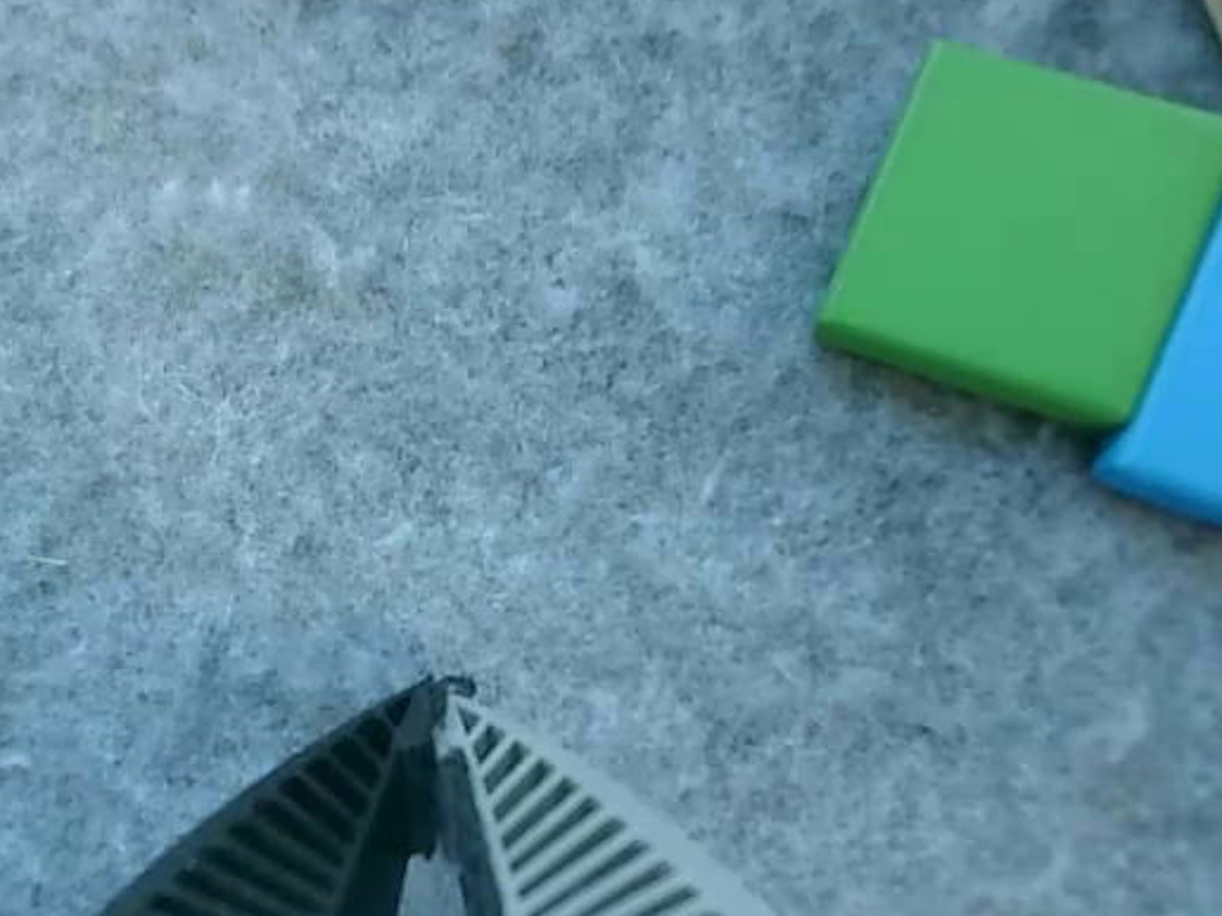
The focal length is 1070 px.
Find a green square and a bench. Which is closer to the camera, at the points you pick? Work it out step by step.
Green square: pixel (1038, 236), depth ≈ 11.9 cm
Bench: pixel (186, 342), depth ≈ 14.2 cm
Comparison: 11.9 < 14.2
Closer to the camera: green square
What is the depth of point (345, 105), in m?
0.142
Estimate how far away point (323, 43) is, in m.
0.143
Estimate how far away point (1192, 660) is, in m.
0.122
